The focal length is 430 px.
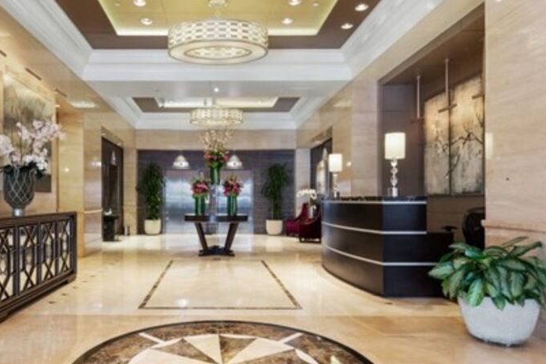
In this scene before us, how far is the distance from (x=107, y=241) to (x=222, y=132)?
4524mm

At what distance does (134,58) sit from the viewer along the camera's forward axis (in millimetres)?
7653

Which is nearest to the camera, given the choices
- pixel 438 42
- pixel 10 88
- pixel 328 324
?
pixel 328 324

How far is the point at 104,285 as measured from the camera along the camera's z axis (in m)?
5.55

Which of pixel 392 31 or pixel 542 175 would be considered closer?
pixel 542 175

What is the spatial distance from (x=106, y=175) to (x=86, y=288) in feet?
20.9

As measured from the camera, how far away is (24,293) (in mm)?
4236

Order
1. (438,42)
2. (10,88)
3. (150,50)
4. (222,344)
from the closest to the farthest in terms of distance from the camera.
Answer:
1. (222,344)
2. (10,88)
3. (438,42)
4. (150,50)

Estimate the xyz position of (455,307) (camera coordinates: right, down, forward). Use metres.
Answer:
(1.95, 1.38, 4.92)

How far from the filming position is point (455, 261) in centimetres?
384

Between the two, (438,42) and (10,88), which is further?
(438,42)

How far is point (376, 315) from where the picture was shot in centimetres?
446

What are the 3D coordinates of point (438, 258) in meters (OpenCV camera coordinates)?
(1.94, 0.93, 5.42)

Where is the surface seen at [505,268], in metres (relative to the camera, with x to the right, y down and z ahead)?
(1.80, 0.69, 3.64)

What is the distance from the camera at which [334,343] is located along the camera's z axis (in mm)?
3525

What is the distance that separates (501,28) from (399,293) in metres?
2.97

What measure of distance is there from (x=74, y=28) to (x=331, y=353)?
19.9 ft

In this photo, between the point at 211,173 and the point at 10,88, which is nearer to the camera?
the point at 10,88

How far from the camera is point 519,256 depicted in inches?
150

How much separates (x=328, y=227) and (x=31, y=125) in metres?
4.72

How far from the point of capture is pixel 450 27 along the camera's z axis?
611 cm

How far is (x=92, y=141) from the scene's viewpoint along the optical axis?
349 inches

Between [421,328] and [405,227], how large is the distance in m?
1.52
